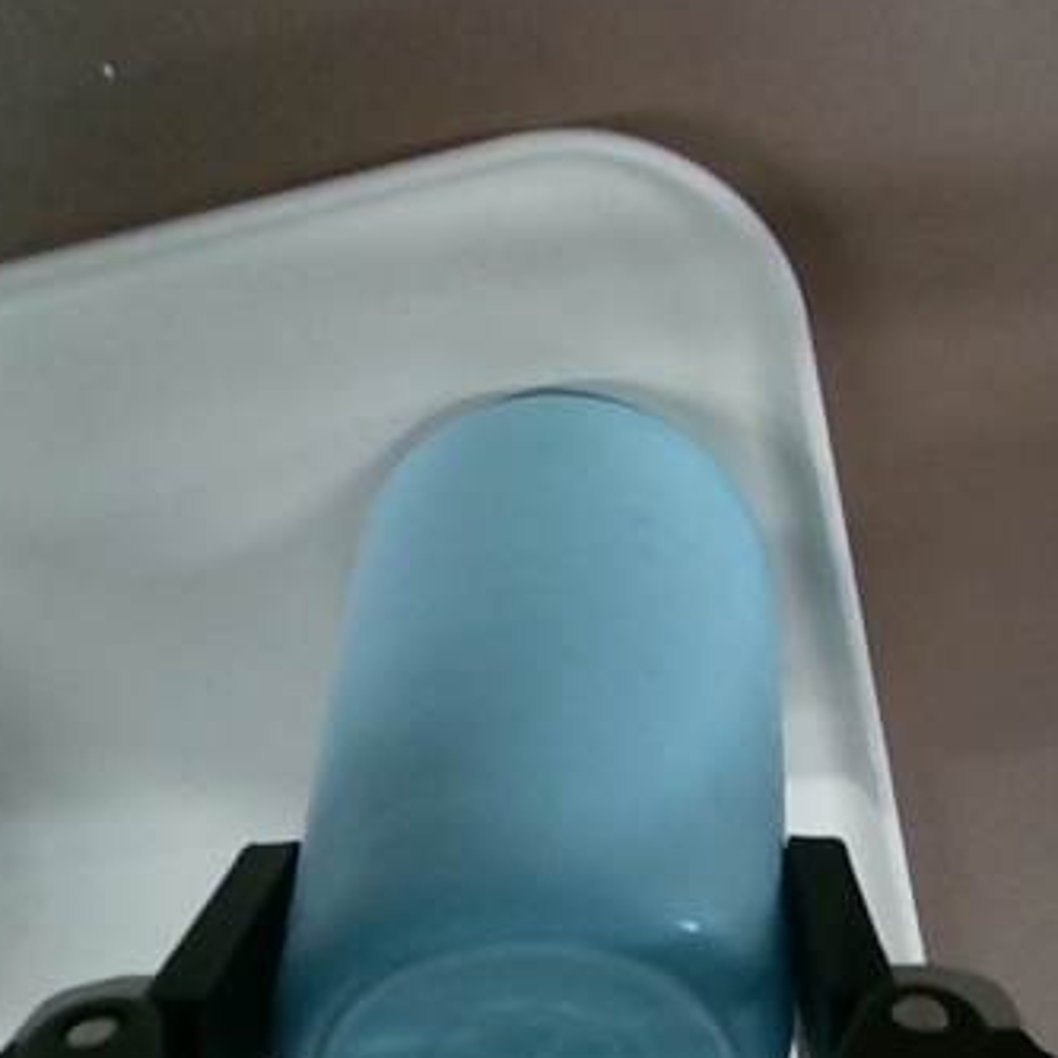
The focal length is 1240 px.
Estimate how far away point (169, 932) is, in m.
0.24
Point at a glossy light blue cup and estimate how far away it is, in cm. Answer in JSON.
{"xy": [538, 973], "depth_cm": 12.1}
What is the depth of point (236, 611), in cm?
20.8
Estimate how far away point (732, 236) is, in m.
0.18
